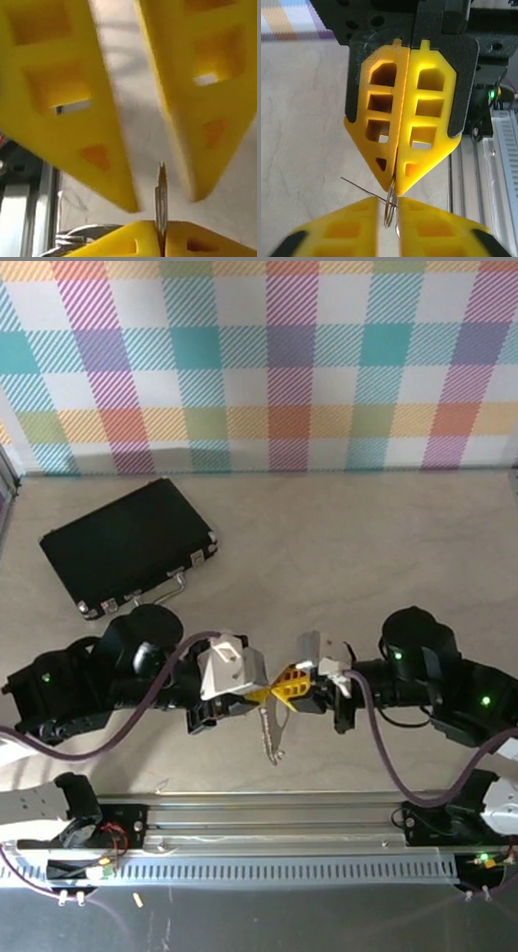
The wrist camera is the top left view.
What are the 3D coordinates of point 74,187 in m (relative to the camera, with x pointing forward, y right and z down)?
(0.438, -0.047, 0.051)

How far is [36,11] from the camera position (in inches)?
3.50

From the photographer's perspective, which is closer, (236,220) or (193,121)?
(193,121)

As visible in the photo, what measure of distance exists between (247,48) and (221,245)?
1.47 inches

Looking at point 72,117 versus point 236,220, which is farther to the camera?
point 236,220

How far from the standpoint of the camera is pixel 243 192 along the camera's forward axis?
0.43m

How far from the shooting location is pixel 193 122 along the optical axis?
0.308ft

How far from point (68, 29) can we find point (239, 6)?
3.3 cm

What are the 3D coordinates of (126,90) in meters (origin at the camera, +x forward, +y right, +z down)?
(0.516, -0.002, -0.041)

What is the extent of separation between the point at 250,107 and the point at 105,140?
2.9 cm

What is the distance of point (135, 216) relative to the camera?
0.42 metres

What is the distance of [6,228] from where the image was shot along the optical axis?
41.8 cm

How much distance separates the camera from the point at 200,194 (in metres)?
0.10

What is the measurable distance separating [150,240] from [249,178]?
0.37 metres

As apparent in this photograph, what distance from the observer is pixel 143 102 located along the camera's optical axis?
50.3 cm

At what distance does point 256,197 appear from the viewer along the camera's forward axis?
1.412 ft

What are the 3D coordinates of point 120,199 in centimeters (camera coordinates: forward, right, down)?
(9.7, -0.2, 1.4)

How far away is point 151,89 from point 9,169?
16.9 centimetres

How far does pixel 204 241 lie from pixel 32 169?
372 mm

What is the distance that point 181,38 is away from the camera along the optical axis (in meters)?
0.09

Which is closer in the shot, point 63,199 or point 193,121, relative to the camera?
point 193,121
